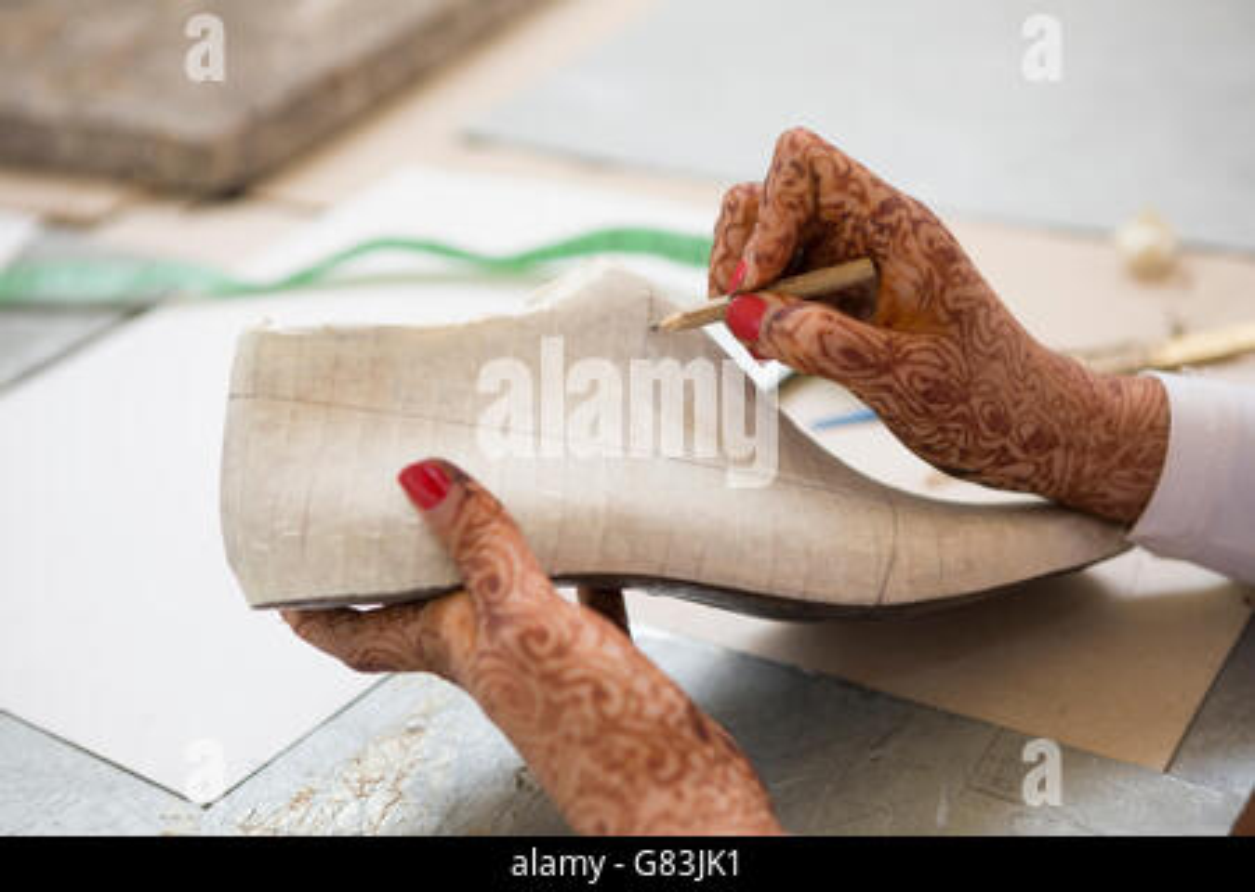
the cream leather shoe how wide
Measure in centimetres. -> 8.7 centimetres.
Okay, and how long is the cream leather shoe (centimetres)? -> 25.6 centimetres.
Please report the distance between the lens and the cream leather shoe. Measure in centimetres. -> 70.1 centimetres.
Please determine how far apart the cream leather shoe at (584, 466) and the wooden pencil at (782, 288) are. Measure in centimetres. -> 7.8 centimetres.
